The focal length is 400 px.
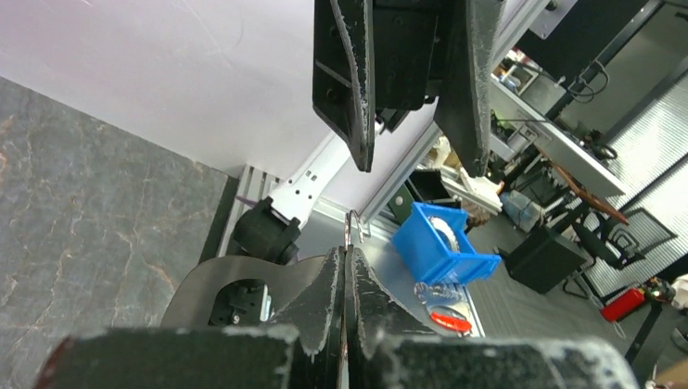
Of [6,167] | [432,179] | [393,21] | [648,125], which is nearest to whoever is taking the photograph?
[393,21]

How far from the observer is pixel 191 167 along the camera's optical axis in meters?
0.766

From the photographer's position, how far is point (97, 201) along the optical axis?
1.939ft

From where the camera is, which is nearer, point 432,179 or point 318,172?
point 318,172

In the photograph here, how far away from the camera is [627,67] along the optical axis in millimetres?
4252

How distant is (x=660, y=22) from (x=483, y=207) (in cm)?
427.0

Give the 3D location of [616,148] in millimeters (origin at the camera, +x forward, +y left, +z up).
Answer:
(4110, -2843, 479)

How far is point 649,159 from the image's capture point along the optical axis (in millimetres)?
3834

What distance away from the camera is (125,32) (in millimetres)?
696

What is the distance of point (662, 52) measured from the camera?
4.025m

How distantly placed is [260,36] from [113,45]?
0.255m

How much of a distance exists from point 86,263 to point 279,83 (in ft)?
1.445

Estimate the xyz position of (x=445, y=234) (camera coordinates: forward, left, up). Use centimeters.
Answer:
(94.9, -24.2, -9.7)

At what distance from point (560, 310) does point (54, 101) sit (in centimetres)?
348.2

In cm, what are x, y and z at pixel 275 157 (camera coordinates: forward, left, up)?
(85.2, 14.3, 7.7)

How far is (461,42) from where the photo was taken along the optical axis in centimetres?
17.3

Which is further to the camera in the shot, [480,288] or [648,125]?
[648,125]

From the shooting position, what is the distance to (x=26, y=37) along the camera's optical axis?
69.1cm

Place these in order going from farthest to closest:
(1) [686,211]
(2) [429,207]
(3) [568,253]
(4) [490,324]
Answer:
(1) [686,211], (3) [568,253], (4) [490,324], (2) [429,207]

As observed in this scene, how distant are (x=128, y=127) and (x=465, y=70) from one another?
787mm

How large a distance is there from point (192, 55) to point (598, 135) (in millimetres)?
4674

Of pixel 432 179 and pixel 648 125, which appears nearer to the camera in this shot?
pixel 432 179

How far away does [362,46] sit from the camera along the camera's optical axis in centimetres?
16.0
